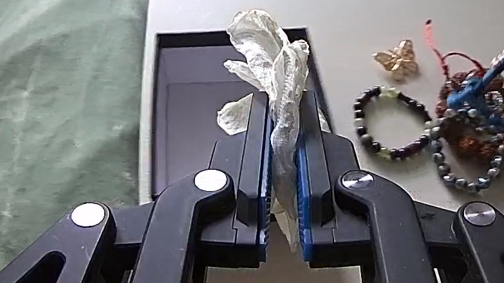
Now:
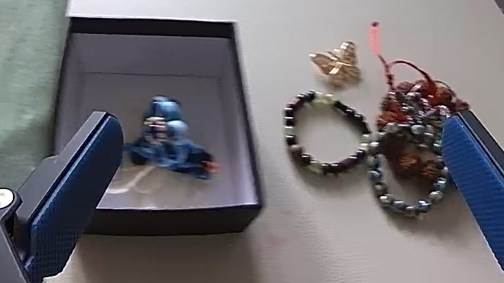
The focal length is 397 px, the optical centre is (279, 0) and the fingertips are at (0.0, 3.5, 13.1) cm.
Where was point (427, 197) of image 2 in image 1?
[486, 174]
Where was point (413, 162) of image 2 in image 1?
[471, 143]
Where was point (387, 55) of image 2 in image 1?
[442, 49]
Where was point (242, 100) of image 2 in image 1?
[320, 97]
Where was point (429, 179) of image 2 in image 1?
[487, 157]
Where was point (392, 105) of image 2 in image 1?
[449, 94]
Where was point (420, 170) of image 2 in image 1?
[478, 150]
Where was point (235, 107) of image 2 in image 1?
[313, 103]
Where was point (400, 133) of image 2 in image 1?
[458, 117]
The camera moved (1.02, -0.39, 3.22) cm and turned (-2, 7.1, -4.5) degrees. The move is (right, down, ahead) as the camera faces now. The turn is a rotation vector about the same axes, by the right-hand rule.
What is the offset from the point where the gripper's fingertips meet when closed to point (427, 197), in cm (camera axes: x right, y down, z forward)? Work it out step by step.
Match in image 1: (486, 174)
Lens distortion: too large to triangulate
Depth: about 23.8 cm
Right of the camera: about 10.3 cm
Down from the camera: about 13.7 cm
Offset = (right, down, depth) - fingertips = (10.3, 13.7, 23.8) - (0.0, 3.5, 13.1) = (10.3, 10.2, 10.7) cm
Would the fingertips close on that exact spot? no
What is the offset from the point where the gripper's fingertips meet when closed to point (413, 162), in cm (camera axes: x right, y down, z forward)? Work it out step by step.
Match in image 1: (471, 143)
Lens distortion: too large to triangulate
Depth: about 24.1 cm
Right of the camera: about 9.0 cm
Down from the camera: about 10.9 cm
Offset = (right, down, depth) - fingertips = (9.0, 10.9, 24.1) - (0.0, 3.5, 13.1) = (9.0, 7.4, 11.0) cm
Would the fingertips close on that exact spot? no
